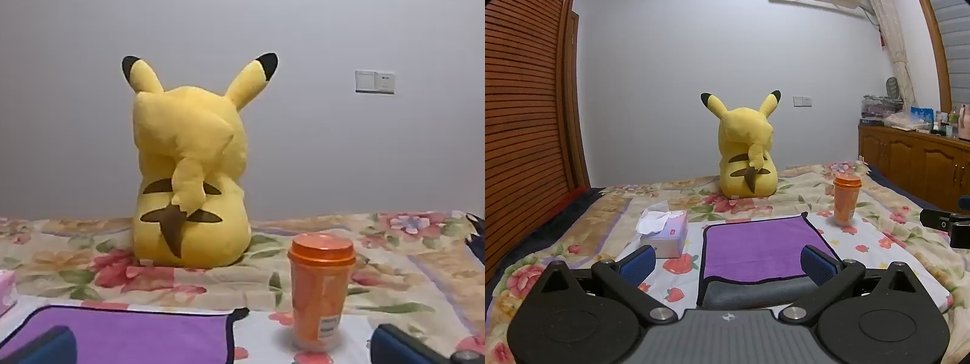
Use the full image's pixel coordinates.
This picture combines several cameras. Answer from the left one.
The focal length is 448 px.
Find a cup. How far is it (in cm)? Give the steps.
Position in the image: (317, 290)
Edge pixels: (291, 293), (347, 293)
Size in pixels = 347 - 291 = 56 px
True size ~ 6.9 cm
Distance = focal length * true size / size in pixels = 448 * 6.9 / 56 = 55.2 cm
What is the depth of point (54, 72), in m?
1.813
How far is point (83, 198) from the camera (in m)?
1.946
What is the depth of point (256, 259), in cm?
91.6
